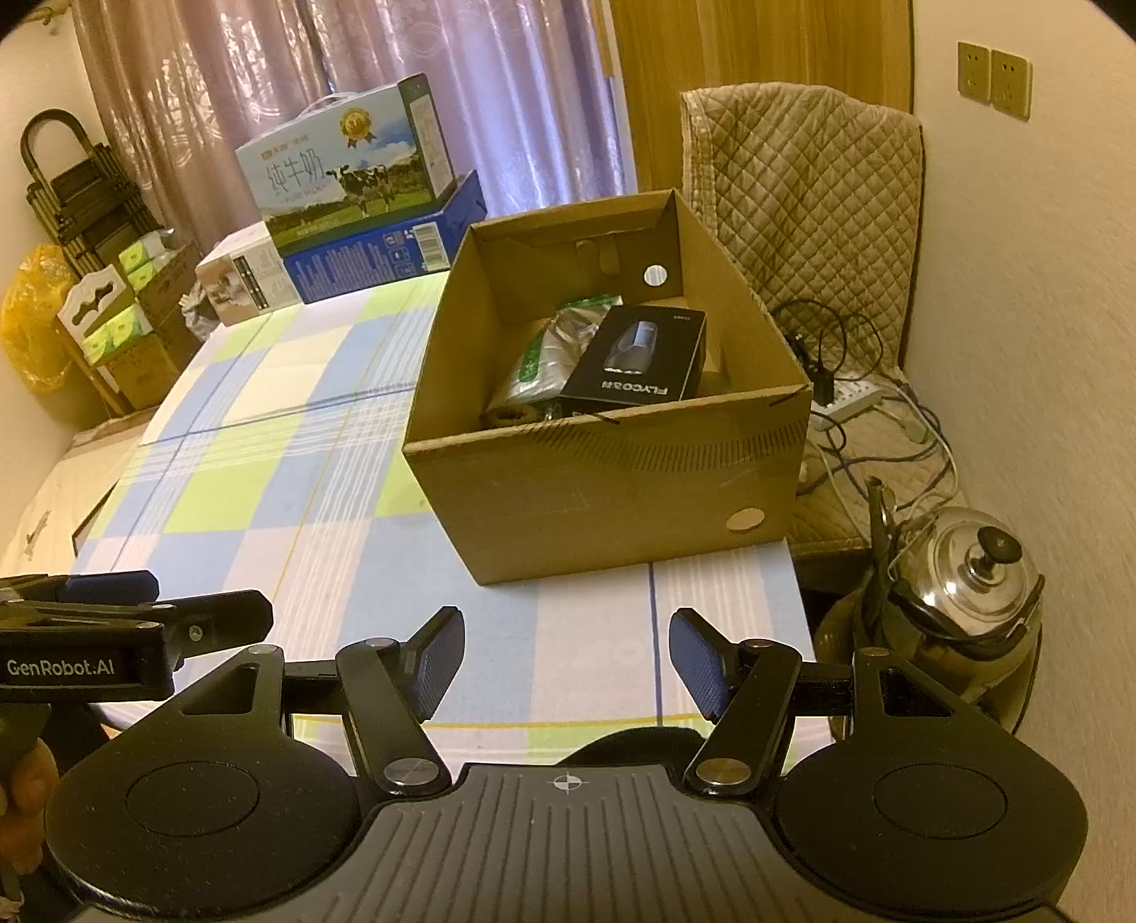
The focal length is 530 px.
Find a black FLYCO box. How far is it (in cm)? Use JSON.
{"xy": [645, 353], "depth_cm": 36.2}
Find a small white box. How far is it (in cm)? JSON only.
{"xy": [246, 280], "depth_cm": 70.5}
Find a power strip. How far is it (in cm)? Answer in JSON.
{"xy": [853, 395], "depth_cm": 81.1}
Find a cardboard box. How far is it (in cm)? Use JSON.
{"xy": [632, 485], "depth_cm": 28.4}
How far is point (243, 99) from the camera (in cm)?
116.1
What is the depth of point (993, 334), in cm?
56.3
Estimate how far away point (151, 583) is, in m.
0.204
